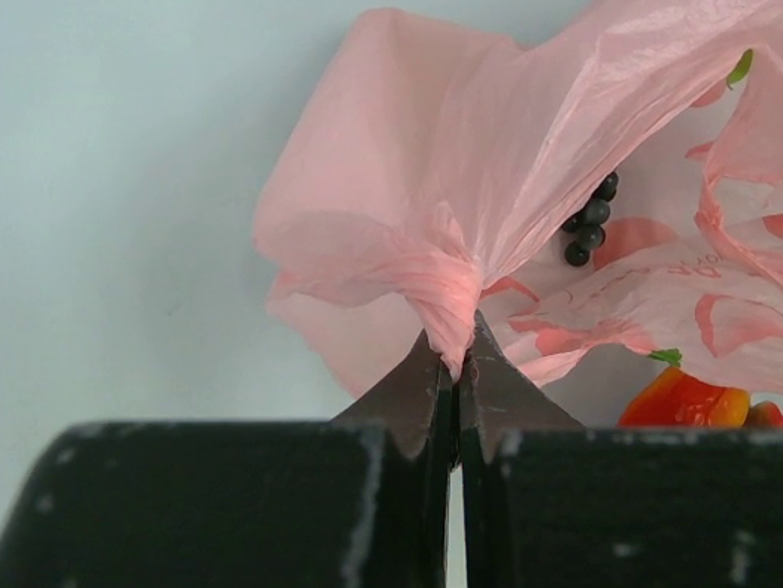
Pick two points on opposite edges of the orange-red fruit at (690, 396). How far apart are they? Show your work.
Real size ≈ 6.5 cm
Opposite edges: (636, 396), (749, 396)
Apparent size = 749 − 636 = 113 px
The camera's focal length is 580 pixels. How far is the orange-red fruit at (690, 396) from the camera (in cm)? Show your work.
Distance from the camera = focal length × real size / apparent size = 580 × 6.5 / 113 = 33.4 cm
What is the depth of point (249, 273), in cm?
35.8
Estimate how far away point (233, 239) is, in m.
0.362
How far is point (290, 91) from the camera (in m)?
0.404
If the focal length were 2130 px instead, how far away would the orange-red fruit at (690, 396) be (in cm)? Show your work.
Distance from the camera = focal length × real size / apparent size = 2130 × 6.5 / 113 = 122.5 cm
